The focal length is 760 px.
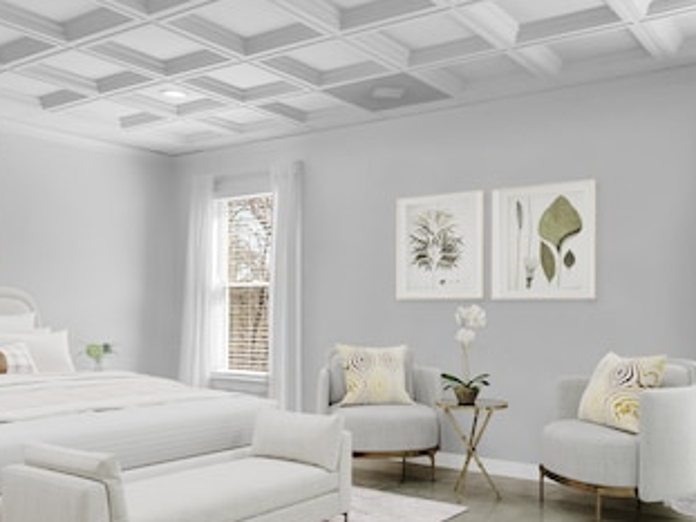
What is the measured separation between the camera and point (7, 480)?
2.94m

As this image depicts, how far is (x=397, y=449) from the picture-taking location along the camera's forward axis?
16.4 ft

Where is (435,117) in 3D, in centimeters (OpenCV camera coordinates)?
(66, -107, 594)

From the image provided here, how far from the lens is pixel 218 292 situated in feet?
23.6

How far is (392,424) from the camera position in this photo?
501cm

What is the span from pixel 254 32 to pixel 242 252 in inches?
109

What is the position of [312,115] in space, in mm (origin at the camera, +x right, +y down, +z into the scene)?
(-287, -1158, 6380)

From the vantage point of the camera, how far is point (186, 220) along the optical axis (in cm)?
747

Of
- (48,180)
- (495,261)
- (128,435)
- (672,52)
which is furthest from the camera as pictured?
(48,180)

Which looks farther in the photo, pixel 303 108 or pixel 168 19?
pixel 303 108

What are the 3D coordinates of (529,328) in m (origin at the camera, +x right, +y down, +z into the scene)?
(1.29, 0.48, 5.38)

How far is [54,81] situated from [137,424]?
2.78 m

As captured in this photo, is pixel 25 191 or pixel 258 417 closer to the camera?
pixel 258 417

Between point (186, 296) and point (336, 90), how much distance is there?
2667mm

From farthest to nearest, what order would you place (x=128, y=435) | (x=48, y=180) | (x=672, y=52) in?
(x=48, y=180)
(x=672, y=52)
(x=128, y=435)

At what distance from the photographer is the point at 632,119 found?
5047 mm

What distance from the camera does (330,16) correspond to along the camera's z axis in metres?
4.36

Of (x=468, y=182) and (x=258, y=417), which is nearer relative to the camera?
(x=258, y=417)

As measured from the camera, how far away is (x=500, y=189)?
5.58 m

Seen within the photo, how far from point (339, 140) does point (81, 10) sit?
8.17 ft

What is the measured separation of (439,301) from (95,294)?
10.2 feet

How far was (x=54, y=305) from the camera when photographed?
21.4ft

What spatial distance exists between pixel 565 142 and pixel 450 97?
0.90 m
